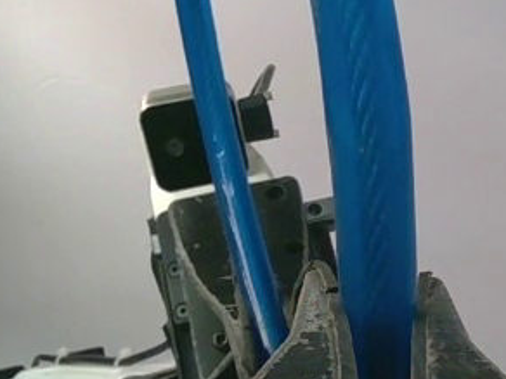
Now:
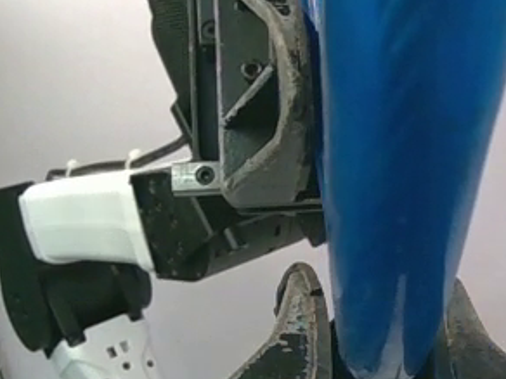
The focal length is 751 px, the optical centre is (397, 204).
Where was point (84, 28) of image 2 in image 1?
[86, 191]
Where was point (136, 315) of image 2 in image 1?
out of view
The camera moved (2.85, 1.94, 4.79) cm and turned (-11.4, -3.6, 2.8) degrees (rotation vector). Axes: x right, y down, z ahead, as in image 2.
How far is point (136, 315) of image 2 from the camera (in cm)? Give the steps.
Same point in image 1: out of view, so can't triangulate
Depth by eye ≈ 55.0 cm
